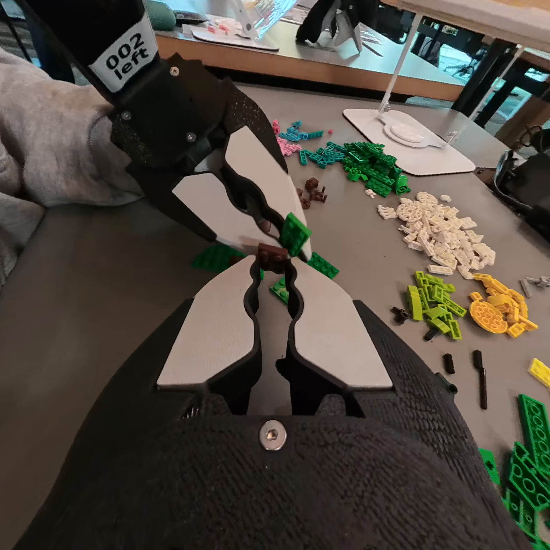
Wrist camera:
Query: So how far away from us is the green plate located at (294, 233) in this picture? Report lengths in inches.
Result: 5in.
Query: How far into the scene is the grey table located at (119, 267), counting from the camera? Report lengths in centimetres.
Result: 19cm.
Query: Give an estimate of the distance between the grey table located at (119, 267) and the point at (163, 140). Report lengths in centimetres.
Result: 11cm.
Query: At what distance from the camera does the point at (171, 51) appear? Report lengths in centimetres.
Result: 41cm.
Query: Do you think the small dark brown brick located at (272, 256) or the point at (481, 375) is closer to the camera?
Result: The small dark brown brick located at (272, 256).
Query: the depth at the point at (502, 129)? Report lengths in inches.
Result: 82in.
